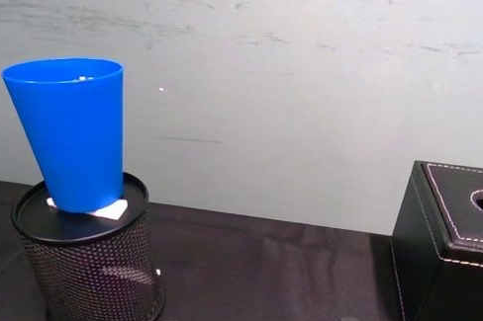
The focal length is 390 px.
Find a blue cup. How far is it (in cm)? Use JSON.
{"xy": [66, 99], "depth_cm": 19.2}
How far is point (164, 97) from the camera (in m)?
0.683
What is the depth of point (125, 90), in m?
0.691
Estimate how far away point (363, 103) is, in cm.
62.6
